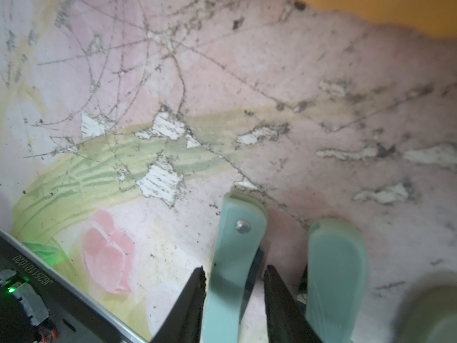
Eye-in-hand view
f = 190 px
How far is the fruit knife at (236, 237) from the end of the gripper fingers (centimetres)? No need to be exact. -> About 2 centimetres.
